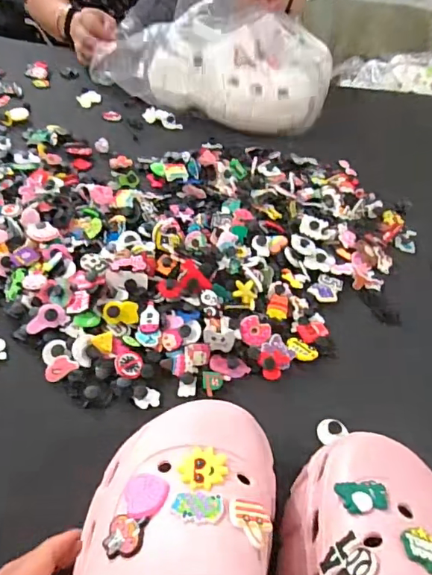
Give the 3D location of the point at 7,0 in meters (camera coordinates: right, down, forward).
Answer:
(-0.665, -0.918, 1.537)

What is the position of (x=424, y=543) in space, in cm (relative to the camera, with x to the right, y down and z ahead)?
(10.9, 13.4, 25.8)

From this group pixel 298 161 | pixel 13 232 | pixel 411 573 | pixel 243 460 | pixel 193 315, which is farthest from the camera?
pixel 298 161

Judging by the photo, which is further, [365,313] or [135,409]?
[365,313]

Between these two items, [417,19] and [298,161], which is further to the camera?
[417,19]

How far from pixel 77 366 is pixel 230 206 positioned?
284mm

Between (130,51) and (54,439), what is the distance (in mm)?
584

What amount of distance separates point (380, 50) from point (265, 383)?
1334 mm

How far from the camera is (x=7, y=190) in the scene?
1.757 feet

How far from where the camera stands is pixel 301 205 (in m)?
0.624

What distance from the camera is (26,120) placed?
67.9 cm

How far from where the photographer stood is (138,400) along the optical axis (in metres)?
0.397

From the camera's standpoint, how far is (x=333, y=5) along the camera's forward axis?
52.83 inches

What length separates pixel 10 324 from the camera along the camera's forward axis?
1.410 ft

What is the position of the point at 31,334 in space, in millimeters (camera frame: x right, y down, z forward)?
(-161, 41, 417)

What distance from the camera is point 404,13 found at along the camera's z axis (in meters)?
1.375

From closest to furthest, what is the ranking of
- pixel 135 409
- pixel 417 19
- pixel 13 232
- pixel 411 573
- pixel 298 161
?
1. pixel 411 573
2. pixel 135 409
3. pixel 13 232
4. pixel 298 161
5. pixel 417 19

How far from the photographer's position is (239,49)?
2.333 ft

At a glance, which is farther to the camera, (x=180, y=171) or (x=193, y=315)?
(x=180, y=171)

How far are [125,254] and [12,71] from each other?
48.3 cm

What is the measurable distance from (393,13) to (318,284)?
119.5cm

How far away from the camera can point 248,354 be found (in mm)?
441

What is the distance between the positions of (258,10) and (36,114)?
377 mm
